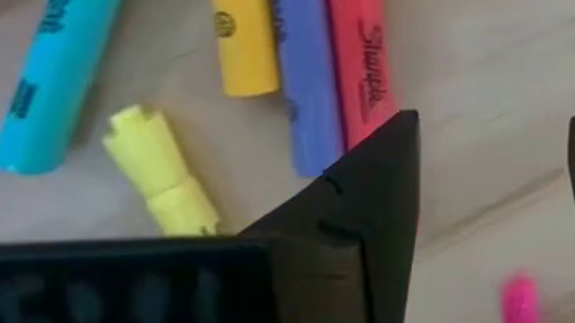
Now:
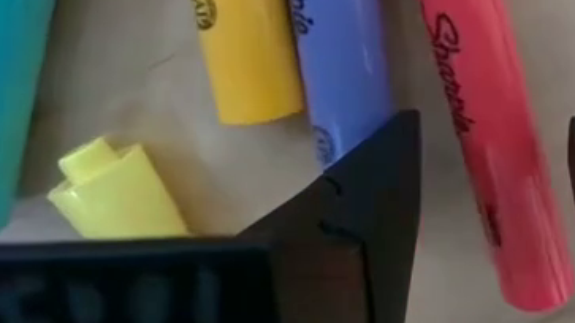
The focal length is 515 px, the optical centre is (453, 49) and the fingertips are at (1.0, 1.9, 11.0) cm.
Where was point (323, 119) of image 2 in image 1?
[294, 95]
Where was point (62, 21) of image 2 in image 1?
[119, 28]
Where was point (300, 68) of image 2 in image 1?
[280, 63]
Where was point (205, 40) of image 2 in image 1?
[222, 43]
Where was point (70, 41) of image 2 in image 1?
[120, 41]
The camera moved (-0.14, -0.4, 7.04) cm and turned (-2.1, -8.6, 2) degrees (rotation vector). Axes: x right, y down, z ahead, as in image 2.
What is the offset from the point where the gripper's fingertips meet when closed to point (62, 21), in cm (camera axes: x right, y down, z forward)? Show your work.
Same point in image 1: (119, 28)
Lens distortion: small
With the camera's turn undone = (119, 28) rotated by (2.1, 8.6, -2) degrees = (219, 21)
Disparity in x = 219 - 62 = 157 px
Pixels from centre = 219 - 453 = -234 px
Depth = (focal length × move right - pixels from centre × move ahead) / disparity = (515 × (-0.14) - (-234) × 7.04) / 157 = (-72.1 - (-1647.36)) / 157 = 1575.26 / 157 = 10.0 cm
Right of the camera = (x - centre x) × depth / focal length = (62 - 453) × 10.0 / 515 = -7.6 cm
Down from the camera = (y - centre y) × depth / focal length = (21 - 49) × 10.0 / 515 = -0.5 cm
From the fingertips = (right, down, depth) - fingertips = (-7.6, -0.5, 10.0) - (1.0, 1.9, 11.0) = (-8.6, -2.4, -1.0) cm
Between the fingers? no
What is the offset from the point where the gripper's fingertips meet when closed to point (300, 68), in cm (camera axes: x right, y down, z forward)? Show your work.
Same point in image 1: (280, 63)
Lens distortion: small
With the camera's turn undone = (280, 63) rotated by (2.1, 8.6, -2) degrees = (363, 48)
Disparity in x = 363 - 300 = 63 px
Pixels from centre = 363 - 453 = -90 px
Depth = (focal length × move right - pixels from centre × move ahead) / disparity = (515 × (-0.14) - (-90) × 7.04) / 63 = (-72.1 - (-633.6)) / 63 = 561.5 / 63 = 8.9 cm
Right of the camera = (x - centre x) × depth / focal length = (300 - 453) × 8.9 / 515 = -2.6 cm
Down from the camera = (y - centre y) × depth / focal length = (68 - 49) × 8.9 / 515 = 0.3 cm
From the fingertips = (right, down, depth) - fingertips = (-2.6, 0.3, 8.9) - (1.0, 1.9, 11.0) = (-3.6, -1.6, -2.1) cm
Between the fingers? no
